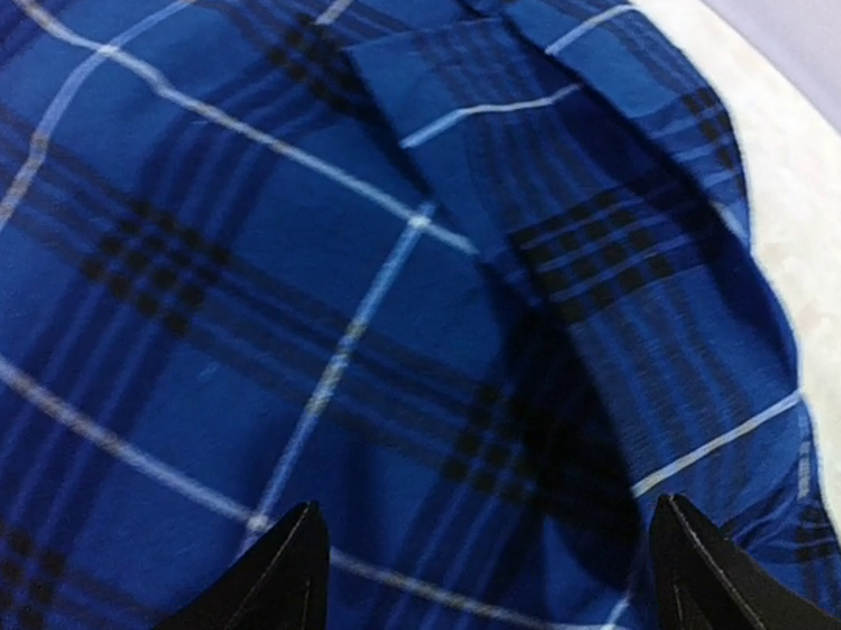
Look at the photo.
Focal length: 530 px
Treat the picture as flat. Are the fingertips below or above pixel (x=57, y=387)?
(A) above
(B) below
B
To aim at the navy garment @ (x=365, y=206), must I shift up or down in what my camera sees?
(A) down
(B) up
B
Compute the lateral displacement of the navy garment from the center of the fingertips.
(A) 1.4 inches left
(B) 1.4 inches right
A
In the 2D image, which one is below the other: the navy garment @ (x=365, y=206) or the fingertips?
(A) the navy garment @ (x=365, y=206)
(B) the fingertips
B
